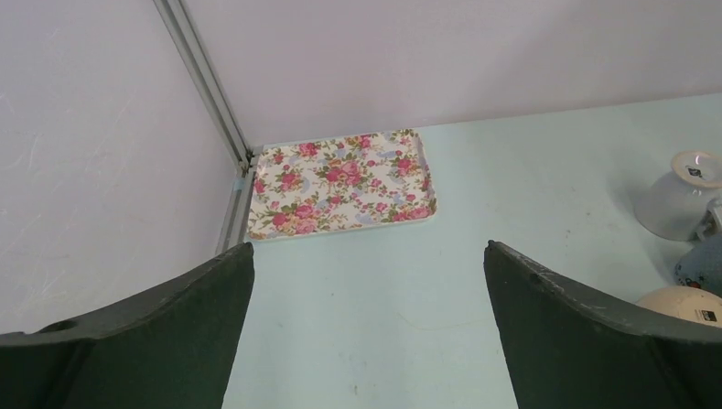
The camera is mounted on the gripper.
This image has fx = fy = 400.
depth order the surface at column 530, row 152 vs the surface at column 472, row 259 - farther: surface at column 530, row 152
range to the surface at column 551, row 118 (cm): 71.4
the surface at column 220, row 20 depth value (cm): 60.1
the surface at column 277, row 208 distance from lens (cm): 65.1
distance camera to the surface at column 557, row 97 (cm): 70.7
